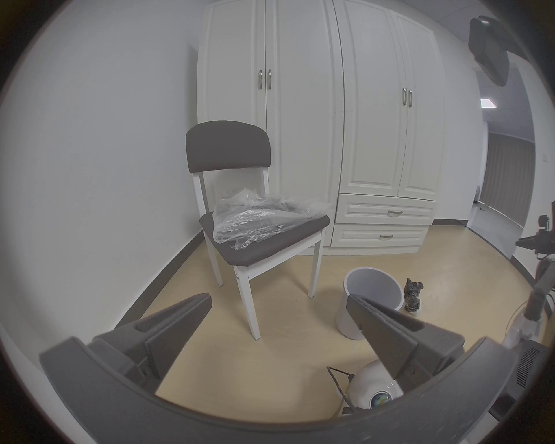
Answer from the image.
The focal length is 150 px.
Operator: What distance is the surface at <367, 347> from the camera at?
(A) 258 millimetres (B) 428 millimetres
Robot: B
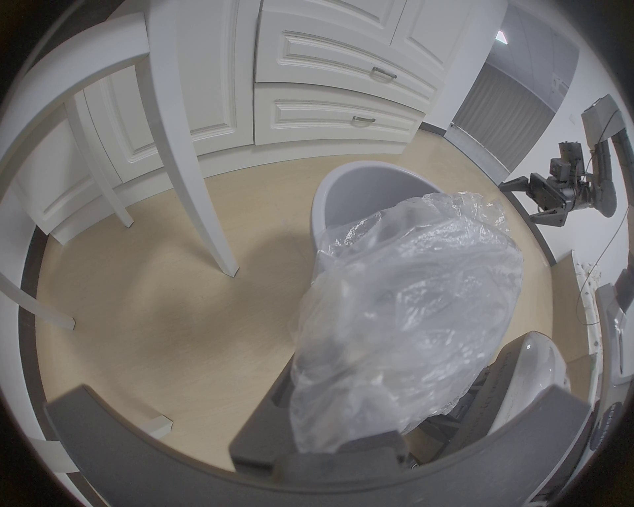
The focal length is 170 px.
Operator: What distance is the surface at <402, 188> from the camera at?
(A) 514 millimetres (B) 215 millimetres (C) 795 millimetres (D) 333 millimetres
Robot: B
